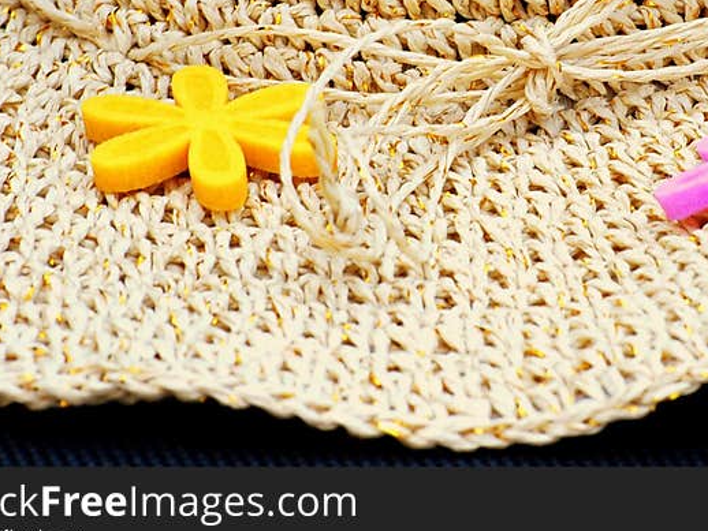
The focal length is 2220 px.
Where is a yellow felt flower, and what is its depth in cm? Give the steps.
Location: (196, 137)
Edges: (92, 139), (305, 134)
Apparent span = sqrt((305 - 92)**2 + (139 - 134)**2) = 213 px
Actual span ~ 3.2 cm
Depth = focal length * actual span / apparent span = 2220 * 3.2 / 213 = 33.4 cm
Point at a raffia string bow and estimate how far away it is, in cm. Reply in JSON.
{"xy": [632, 55], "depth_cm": 34.7}
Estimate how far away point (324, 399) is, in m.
0.306
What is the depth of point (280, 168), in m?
0.328
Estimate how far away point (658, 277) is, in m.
0.319
